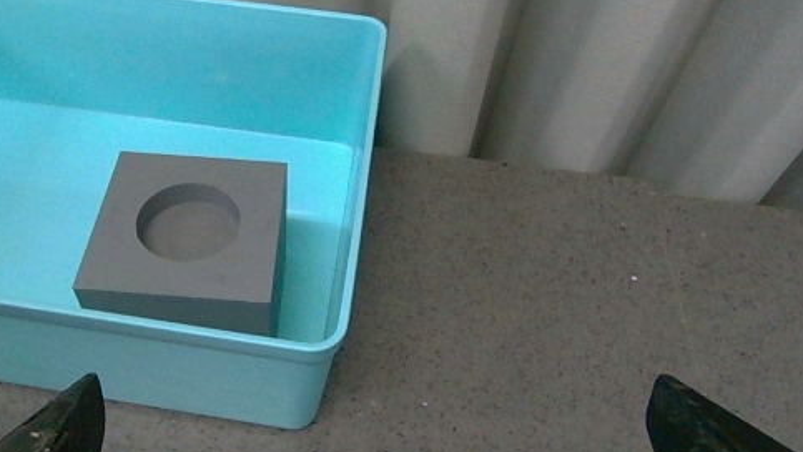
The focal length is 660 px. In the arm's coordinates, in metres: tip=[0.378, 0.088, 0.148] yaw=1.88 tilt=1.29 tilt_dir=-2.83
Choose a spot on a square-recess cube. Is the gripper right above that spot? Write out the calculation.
Square-recess cube: pixel (187, 240)
Spot straight below the gripper: below the image
Error right in the image ≈ -0.068 m
Error up in the image ≈ 0.177 m
Image right, in the arm's axes = (cos(yaw), sin(yaw)) = (cos(1.88), sin(1.88)) = (-0.304, 0.953)
Image up, in the arm's axes = (-sin(yaw), cos(yaw)) = (-0.953, -0.304)
Move = error right × image right + error up × image up = -0.068 × (-0.304, 0.953) + 0.177 × (-0.953, -0.304) = (-0.148, -0.119) m
Goal = tip + move = (0.378, 0.088) + (-0.148, -0.119) = (0.230, -0.031) m
Distance to move = √((-0.148)² + (-0.119)²) = 0.190 m
Lined up (within 0.02 m)? 0.190 ≥ 0.02, so no
